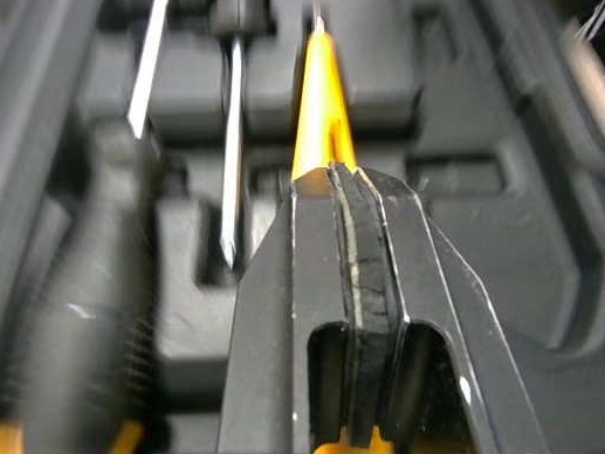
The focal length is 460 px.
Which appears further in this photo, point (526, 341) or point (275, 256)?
point (526, 341)

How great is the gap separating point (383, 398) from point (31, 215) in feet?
0.325

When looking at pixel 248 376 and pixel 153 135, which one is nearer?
pixel 248 376

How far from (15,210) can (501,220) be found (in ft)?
0.416

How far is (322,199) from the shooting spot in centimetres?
7.1

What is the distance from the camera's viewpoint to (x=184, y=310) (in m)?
0.100

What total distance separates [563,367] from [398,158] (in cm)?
6.7

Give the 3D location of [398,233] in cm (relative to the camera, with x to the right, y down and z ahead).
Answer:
(1.4, 0.1, 6.6)

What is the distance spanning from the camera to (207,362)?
95mm

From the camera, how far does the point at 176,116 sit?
0.131m

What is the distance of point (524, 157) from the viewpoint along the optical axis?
13.3cm

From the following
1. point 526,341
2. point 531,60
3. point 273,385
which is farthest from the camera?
point 531,60

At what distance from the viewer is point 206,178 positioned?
0.125m

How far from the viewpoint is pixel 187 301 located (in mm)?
101

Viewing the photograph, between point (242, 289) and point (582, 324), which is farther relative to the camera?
point (582, 324)

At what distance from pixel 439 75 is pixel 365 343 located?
116 mm

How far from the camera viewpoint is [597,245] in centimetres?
11.4

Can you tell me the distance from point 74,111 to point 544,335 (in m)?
0.137

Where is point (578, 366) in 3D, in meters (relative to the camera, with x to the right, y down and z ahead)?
(0.060, 0.030, 0.097)

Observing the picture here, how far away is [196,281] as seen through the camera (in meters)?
0.103

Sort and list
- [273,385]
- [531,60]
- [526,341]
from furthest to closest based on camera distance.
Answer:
[531,60] > [526,341] > [273,385]

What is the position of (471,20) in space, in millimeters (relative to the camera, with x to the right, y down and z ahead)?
(64, -79, 169)

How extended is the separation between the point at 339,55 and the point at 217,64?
38 millimetres
